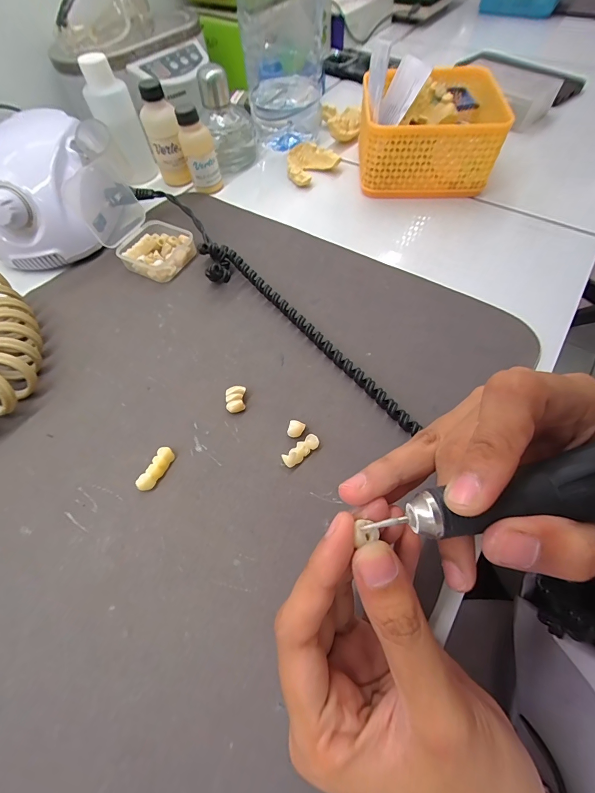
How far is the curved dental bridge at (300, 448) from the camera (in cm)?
21.4
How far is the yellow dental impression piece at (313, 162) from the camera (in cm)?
38.0
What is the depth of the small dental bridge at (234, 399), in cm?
23.5
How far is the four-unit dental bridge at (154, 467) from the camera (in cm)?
21.2
